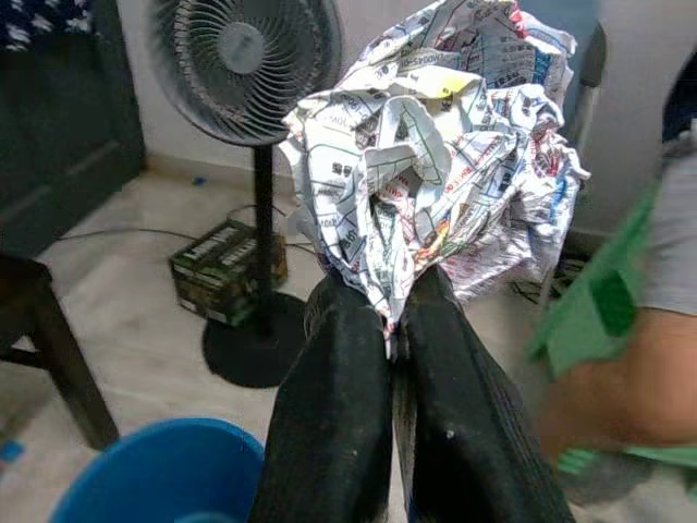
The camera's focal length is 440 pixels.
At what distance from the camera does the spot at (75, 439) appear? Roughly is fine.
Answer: approx. 85 cm
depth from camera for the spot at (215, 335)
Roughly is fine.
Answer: approx. 104 cm
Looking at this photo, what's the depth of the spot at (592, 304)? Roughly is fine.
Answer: approx. 90 cm
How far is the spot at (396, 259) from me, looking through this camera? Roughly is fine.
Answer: approx. 8 cm
